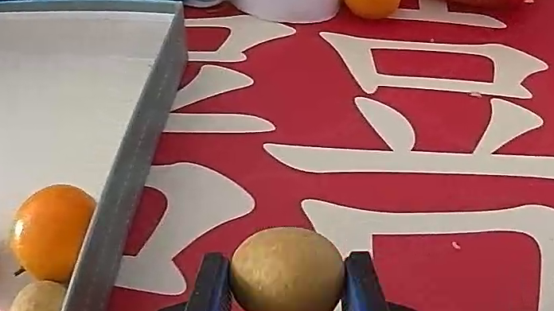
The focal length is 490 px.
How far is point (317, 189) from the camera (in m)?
0.20
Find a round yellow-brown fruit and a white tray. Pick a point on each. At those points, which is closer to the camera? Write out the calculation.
Round yellow-brown fruit: pixel (286, 277), depth ≈ 10.4 cm
White tray: pixel (130, 160), depth ≈ 17.1 cm
Depths: 10.4 < 17.1
Closer: round yellow-brown fruit
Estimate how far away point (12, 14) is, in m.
0.23
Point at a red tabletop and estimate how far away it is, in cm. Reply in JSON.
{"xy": [456, 112], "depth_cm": 22.7}
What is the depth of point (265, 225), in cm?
18.4
